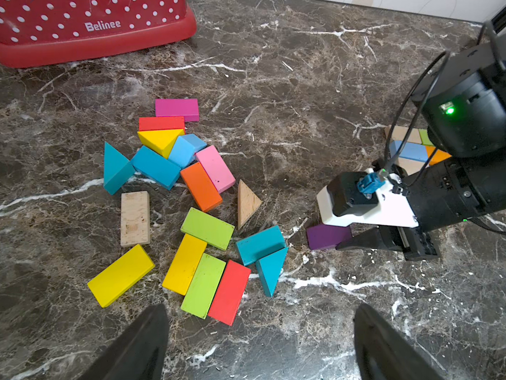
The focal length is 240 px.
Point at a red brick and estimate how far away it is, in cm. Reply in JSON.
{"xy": [229, 291], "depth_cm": 27.8}
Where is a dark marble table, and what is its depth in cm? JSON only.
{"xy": [288, 77], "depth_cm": 44.0}
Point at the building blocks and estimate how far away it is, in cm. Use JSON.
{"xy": [202, 185], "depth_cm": 31.7}
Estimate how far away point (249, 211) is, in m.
0.302
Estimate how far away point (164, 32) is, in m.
0.380
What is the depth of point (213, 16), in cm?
45.8
